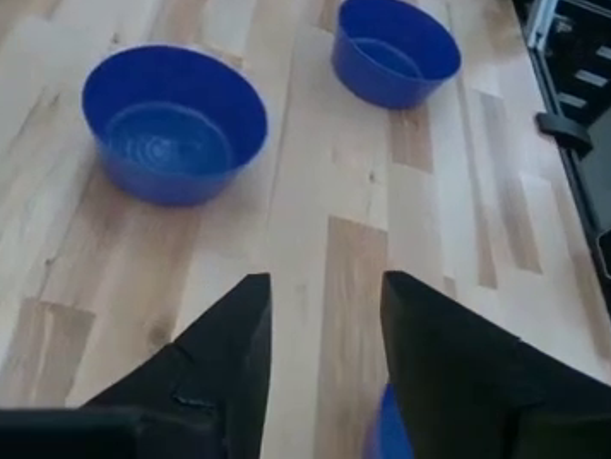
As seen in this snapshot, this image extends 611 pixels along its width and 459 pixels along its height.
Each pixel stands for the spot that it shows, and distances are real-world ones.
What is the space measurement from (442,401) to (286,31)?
0.502 meters

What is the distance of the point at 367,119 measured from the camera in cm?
49.4

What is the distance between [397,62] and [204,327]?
0.522 metres

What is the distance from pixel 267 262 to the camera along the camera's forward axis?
37.1 centimetres

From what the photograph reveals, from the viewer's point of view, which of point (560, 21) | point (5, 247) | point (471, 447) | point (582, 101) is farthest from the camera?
point (582, 101)

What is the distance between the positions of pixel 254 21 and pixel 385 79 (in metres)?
0.145

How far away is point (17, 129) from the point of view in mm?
365

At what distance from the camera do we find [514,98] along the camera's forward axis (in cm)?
59.5

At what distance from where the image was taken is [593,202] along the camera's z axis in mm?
523

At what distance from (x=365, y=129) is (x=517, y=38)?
1.055ft

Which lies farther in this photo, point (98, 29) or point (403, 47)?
point (403, 47)

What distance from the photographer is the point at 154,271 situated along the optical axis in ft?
1.114

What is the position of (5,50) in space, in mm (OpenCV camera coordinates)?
(-227, -135, 401)

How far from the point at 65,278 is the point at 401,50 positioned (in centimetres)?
39.9

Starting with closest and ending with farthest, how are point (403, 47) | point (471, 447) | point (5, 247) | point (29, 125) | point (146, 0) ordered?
1. point (471, 447)
2. point (5, 247)
3. point (29, 125)
4. point (146, 0)
5. point (403, 47)

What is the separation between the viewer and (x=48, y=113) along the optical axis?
38.1 cm

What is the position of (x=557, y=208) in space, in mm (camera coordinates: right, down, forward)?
(226, -20, 509)

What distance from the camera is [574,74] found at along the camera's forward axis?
827 millimetres

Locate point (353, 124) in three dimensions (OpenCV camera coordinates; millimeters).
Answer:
(41, -92, 484)

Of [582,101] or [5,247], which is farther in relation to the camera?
[582,101]

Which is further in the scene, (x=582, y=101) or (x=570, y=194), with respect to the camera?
(x=582, y=101)

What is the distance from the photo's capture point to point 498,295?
42.3 centimetres

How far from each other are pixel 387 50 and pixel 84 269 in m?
0.380
